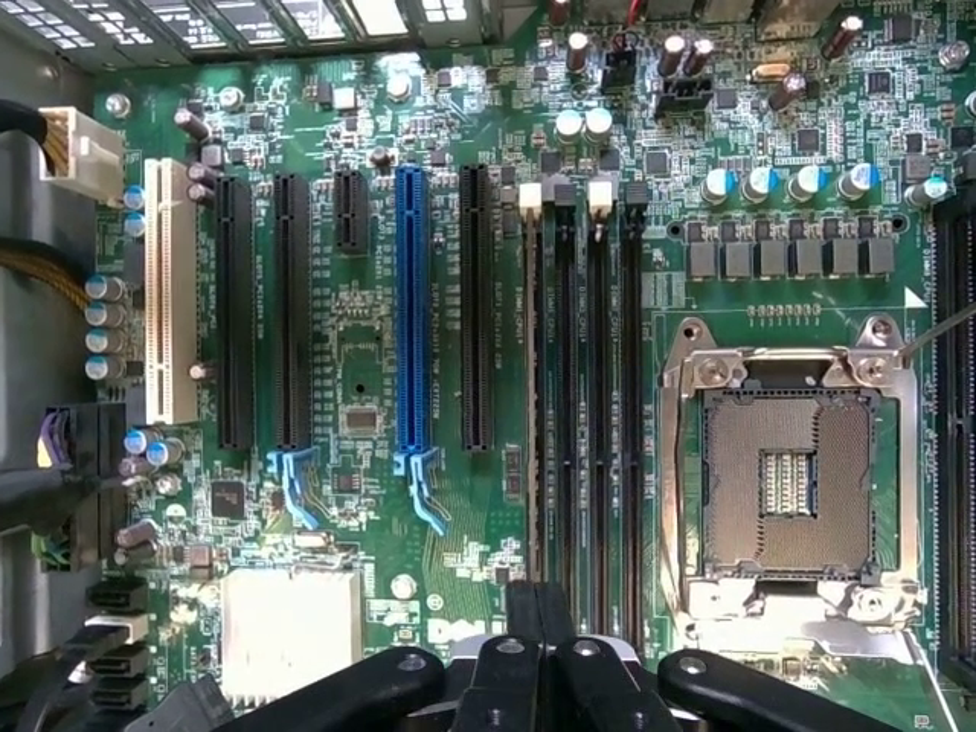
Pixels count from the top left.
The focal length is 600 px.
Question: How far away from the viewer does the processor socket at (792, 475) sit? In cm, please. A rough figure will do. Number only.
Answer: 19

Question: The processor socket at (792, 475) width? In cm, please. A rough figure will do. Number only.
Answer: 8

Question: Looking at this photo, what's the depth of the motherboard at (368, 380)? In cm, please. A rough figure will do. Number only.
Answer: 20

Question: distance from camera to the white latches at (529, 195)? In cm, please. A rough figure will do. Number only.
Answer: 18

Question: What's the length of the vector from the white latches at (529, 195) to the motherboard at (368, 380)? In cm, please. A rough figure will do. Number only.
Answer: 8

